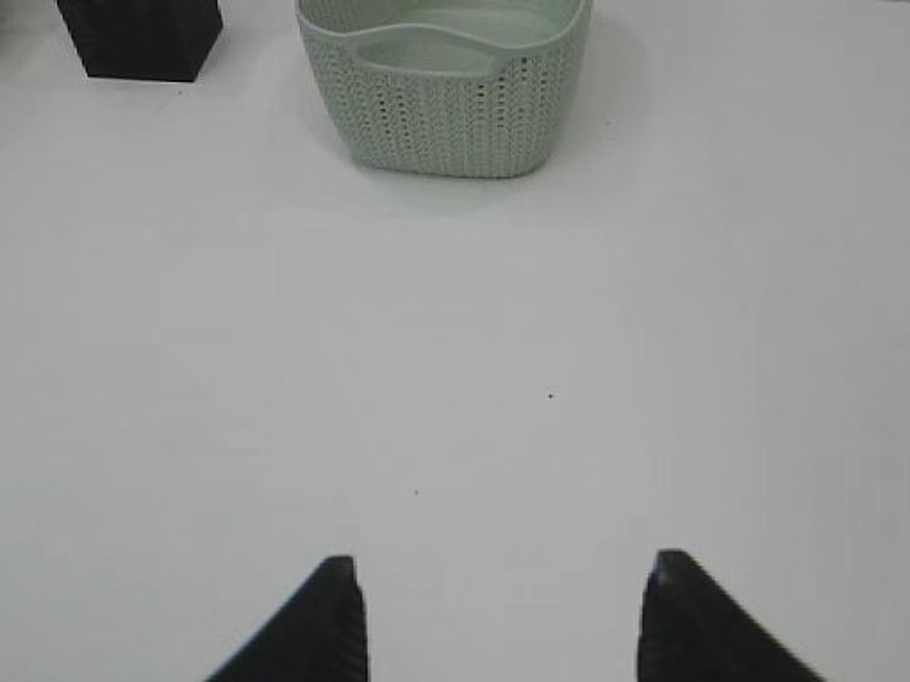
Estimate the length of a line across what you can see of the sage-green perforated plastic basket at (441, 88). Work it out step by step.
Actual span ~ 13.6 cm
Edges: (320, 89), (573, 89)
Apparent span = 573 - 320 = 253 px
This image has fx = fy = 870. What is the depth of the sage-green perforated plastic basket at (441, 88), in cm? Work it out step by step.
Distance = focal length * actual span / apparent span = 870 * 13.6 / 253 = 46.8 cm
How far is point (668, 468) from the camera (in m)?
0.39
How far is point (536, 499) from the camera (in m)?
0.38
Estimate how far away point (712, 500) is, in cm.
38.2
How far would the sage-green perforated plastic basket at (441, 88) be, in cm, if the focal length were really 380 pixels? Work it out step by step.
Distance = focal length * actual span / apparent span = 380 * 13.6 / 253 = 20.4 cm
